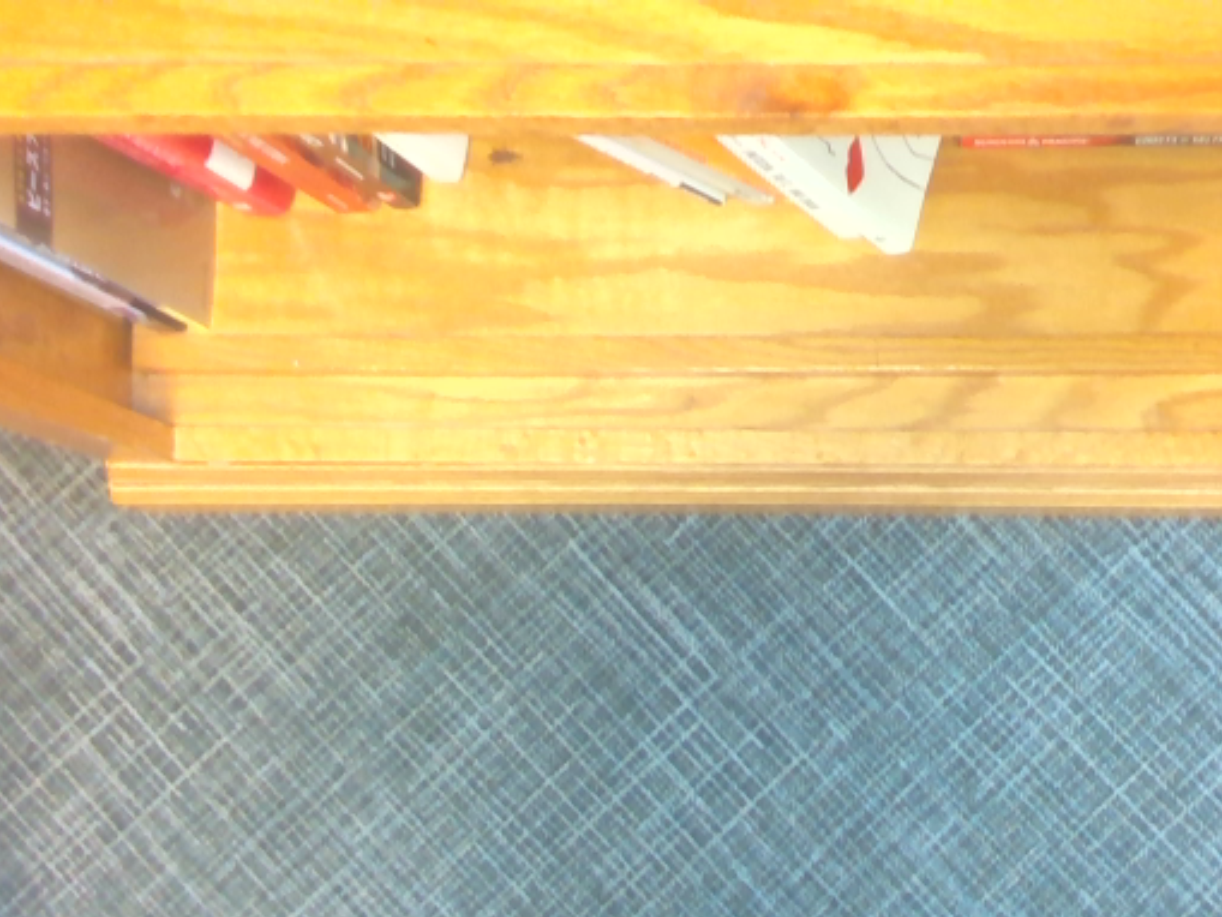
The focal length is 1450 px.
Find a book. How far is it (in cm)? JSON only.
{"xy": [82, 217], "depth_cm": 72.2}
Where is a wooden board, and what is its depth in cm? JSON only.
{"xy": [1079, 66], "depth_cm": 45.8}
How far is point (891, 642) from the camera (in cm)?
90.6
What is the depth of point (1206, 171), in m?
0.834
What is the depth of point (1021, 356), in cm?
83.6
